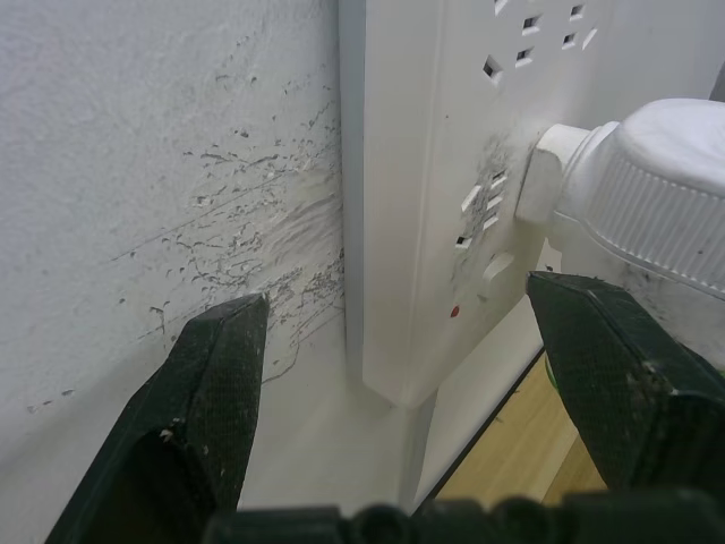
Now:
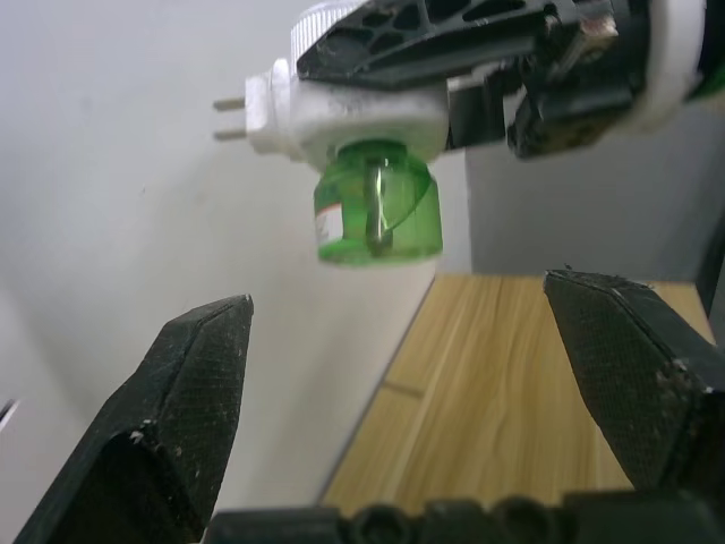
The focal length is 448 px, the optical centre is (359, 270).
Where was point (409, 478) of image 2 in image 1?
hidden
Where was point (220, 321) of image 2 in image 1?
on the gripper
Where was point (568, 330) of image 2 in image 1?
on the gripper
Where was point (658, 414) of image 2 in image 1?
on the gripper
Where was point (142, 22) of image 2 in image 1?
out of view
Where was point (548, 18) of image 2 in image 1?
out of view
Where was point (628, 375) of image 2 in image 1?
on the gripper
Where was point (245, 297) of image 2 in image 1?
on the gripper
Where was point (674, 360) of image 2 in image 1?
on the gripper
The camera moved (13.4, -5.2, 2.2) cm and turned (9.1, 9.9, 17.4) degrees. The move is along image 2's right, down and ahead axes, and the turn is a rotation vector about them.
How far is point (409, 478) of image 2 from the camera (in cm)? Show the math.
Same point in image 1: hidden, so can't triangulate
Estimated depth ≈ 36.0 cm
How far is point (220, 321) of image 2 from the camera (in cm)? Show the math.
Same point in image 1: it moves with the camera, so can't triangulate
Estimated depth ≈ 8.7 cm
